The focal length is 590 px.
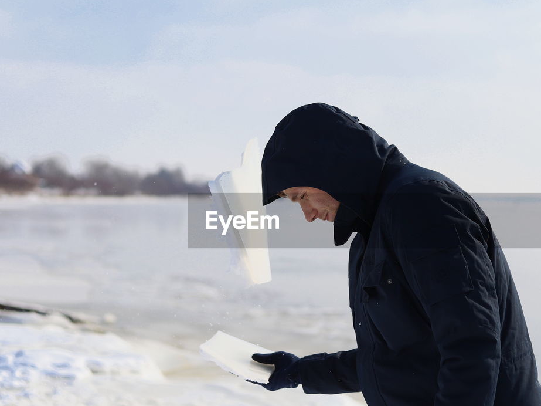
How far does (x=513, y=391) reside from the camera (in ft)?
3.95

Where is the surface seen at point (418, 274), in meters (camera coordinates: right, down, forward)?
(0.29, 0.14, 1.13)

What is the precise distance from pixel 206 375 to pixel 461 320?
457cm

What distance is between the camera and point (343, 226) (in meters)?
1.46

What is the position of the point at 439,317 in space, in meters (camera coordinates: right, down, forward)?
(0.32, 0.22, 1.10)

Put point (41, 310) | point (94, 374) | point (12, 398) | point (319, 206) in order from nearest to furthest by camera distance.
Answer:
1. point (319, 206)
2. point (12, 398)
3. point (94, 374)
4. point (41, 310)

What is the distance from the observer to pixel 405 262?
1159 millimetres

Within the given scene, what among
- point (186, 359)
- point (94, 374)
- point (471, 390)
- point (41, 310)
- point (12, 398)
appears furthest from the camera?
point (41, 310)

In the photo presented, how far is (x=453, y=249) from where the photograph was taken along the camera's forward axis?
43.3 inches

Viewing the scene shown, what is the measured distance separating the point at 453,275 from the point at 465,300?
0.17 ft

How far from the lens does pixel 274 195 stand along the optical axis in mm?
1468

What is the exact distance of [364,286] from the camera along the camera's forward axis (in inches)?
50.1

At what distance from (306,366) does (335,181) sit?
27.3 inches

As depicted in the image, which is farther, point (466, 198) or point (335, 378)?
point (335, 378)

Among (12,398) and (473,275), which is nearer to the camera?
(473,275)

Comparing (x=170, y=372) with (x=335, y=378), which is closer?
(x=335, y=378)

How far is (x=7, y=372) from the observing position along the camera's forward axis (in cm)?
454

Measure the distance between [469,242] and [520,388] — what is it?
368 mm

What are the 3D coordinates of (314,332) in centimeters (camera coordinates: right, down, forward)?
(55, 164, 731)

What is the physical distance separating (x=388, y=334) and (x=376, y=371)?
0.11 metres

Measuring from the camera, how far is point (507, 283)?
4.05 feet

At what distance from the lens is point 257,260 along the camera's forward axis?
82.3 inches

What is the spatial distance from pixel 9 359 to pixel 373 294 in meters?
4.33
